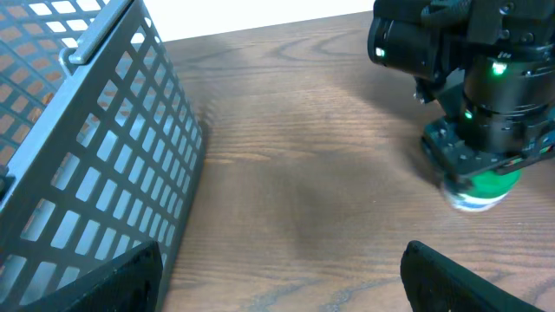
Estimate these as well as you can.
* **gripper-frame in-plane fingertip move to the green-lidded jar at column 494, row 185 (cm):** right: 22, down: 8
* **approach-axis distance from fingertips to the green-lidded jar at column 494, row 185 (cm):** 17
